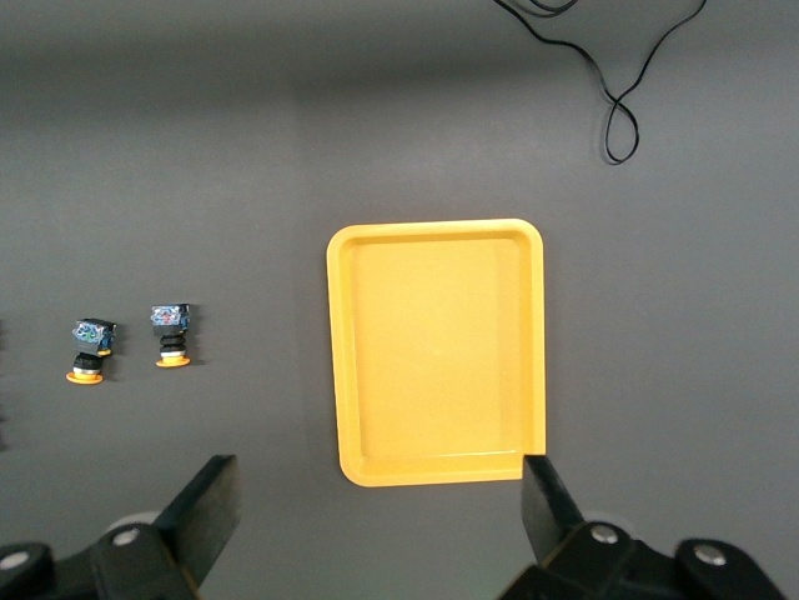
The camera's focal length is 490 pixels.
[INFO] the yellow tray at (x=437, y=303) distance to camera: 62.5 cm
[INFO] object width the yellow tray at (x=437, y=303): 26.4 cm
